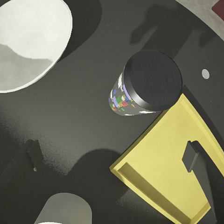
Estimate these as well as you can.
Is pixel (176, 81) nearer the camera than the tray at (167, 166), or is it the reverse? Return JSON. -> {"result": "pixel (176, 81)"}
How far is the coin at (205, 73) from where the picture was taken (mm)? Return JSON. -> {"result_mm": 265}
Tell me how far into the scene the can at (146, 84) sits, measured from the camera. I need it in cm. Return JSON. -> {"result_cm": 11}
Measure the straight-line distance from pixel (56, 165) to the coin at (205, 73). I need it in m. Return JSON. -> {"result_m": 0.34}
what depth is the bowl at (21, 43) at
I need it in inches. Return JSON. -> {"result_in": 9}
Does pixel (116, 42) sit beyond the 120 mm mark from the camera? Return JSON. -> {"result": true}
